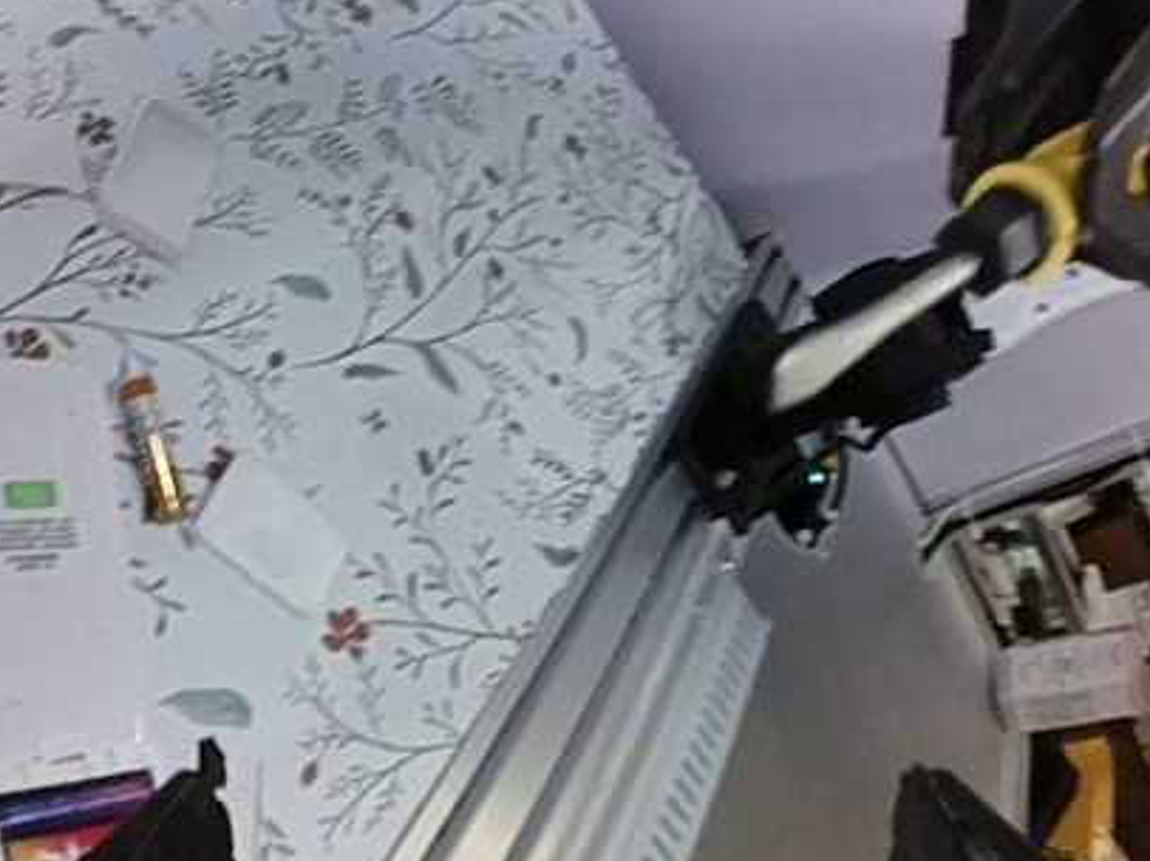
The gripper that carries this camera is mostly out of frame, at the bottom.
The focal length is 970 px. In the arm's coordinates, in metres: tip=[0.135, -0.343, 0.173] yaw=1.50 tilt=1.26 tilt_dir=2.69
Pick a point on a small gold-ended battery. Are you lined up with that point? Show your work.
Small gold-ended battery: at (143, 406)
Where the gripper would land, going straight down: (31, 836)
Gap right in the picture ~ 0.009 m
Gap up in the picture ~ 0.126 m
Picture right, in the arm's axes = (cos(yaw), sin(yaw)) = (cos(1.50), sin(1.50)) = (0.071, 0.997)
Picture up, in the arm's axes = (-sin(yaw), cos(yaw)) = (-0.997, 0.071)
Move = gap right * picture right + gap up * picture up = 0.009 * (0.071, 0.997) + 0.126 * (-0.997, 0.071) = (-0.125, 0.018) m
Goal = tip + move = (0.135, -0.343) + (-0.125, 0.018) = (0.010, -0.325) m
Distance to move = sqrt((-0.125)**2 + 0.018**2) = 0.126 m
Lined up (within 0.02 m)? 0.126 >= 0.02, so no
